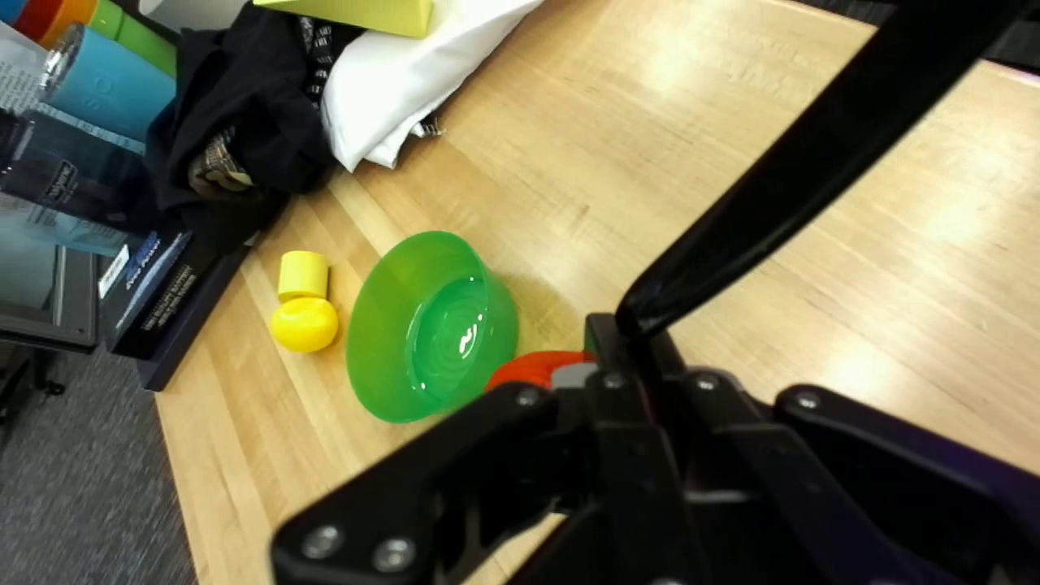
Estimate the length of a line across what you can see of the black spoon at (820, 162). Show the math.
Real size ≈ 1.4 cm
Edge pixels: (786, 130), (847, 188)
Size in the image = √((847 - 786)² + (188 - 130)²) = 84 px
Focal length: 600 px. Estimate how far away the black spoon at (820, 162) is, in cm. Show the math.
Depth = focal length × real size / size in the image = 600 × 1.4 / 84 = 10.0 cm
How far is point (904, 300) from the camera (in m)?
0.257
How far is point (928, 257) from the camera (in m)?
0.256
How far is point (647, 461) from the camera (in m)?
0.093
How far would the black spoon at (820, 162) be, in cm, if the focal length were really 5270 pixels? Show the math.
Depth = focal length × real size / size in the image = 5270 × 1.4 / 84 = 87.8 cm
